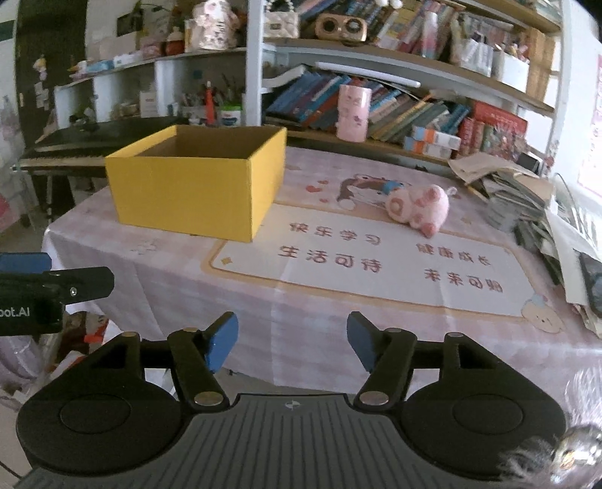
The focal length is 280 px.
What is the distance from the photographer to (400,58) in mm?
601

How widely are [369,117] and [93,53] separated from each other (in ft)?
4.919

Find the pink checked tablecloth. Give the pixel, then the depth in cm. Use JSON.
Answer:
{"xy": [309, 331], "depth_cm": 30.9}

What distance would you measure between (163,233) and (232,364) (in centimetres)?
22.6

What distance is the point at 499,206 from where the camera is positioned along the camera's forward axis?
487 mm

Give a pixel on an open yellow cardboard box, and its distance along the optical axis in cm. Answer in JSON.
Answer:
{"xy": [196, 188], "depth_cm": 34.2}

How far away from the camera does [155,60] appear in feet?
2.512

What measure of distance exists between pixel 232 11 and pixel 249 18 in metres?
0.103

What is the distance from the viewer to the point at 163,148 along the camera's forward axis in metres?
0.481

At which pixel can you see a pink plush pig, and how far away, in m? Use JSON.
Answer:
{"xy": [420, 207], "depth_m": 0.415}

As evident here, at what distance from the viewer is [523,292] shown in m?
0.320

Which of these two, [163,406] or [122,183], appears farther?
[122,183]

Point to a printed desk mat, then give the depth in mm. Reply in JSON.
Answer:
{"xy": [376, 260], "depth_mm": 367}

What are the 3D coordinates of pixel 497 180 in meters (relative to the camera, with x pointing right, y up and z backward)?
(0.507, 0.171, -0.539)

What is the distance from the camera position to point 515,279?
34.4 centimetres

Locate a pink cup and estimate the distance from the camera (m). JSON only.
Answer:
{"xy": [354, 113], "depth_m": 0.694}

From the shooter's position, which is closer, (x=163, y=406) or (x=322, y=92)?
(x=163, y=406)

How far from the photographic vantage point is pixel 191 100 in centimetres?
93.5

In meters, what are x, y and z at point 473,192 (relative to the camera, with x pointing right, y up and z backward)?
(0.492, 0.155, -0.633)

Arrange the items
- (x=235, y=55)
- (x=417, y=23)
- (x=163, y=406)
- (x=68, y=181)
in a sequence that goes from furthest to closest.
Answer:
(x=68, y=181), (x=235, y=55), (x=417, y=23), (x=163, y=406)

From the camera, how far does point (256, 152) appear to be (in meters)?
0.336

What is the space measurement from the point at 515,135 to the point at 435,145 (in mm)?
298
